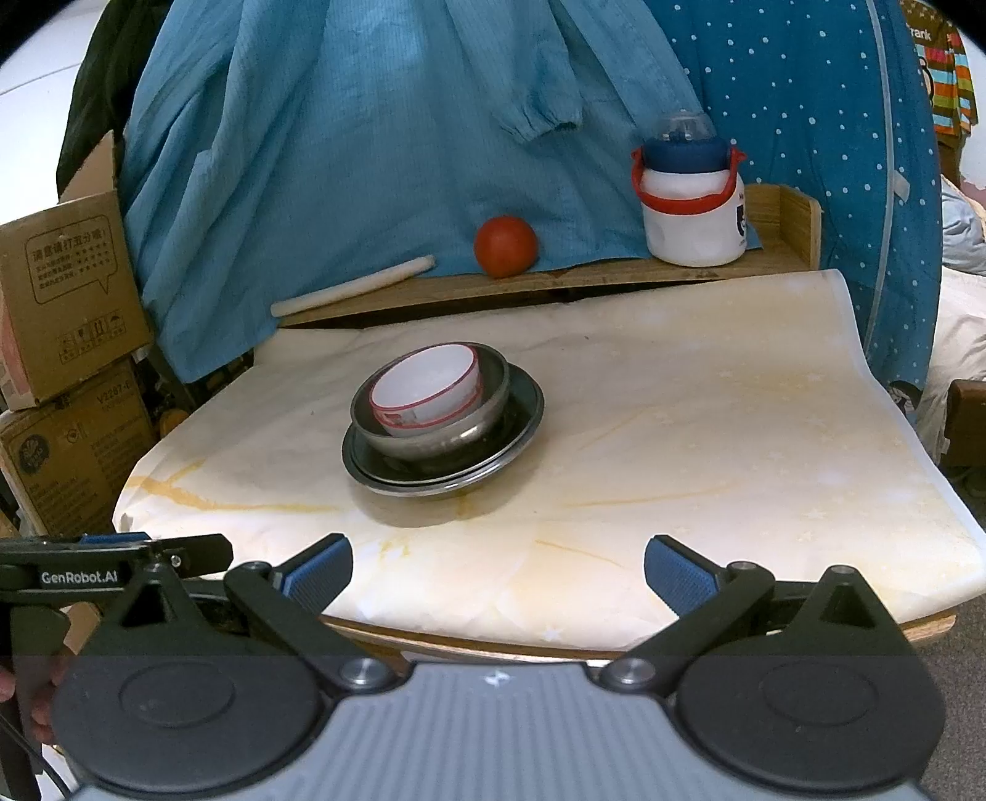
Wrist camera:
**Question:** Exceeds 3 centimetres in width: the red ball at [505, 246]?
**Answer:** yes

